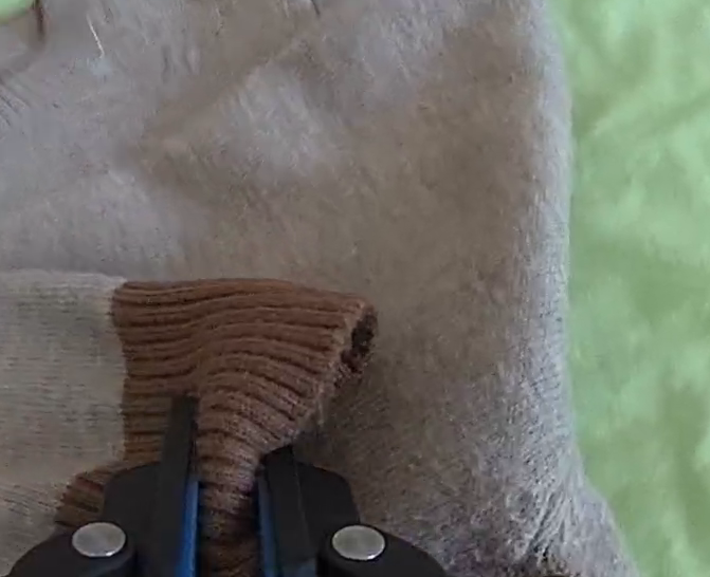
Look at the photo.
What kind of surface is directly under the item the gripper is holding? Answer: It is resting on a soft, fuzzy greyish-beige fabric.
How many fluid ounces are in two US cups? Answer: 16 fluid ounces
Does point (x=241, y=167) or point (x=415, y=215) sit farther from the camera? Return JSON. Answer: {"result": "point (x=241, y=167)"}
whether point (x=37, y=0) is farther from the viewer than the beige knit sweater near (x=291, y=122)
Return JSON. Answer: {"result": true}
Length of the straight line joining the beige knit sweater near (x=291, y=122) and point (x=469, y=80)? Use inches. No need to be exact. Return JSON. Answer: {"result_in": 2}
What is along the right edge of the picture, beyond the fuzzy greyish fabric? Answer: Light green fabric
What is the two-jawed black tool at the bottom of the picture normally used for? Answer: It is used for grasping, holding and moving objects.
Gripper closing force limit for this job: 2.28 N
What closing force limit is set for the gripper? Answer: The gripper's closing force limit is set to 2.28 N.
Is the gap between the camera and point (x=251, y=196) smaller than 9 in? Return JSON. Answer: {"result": true}
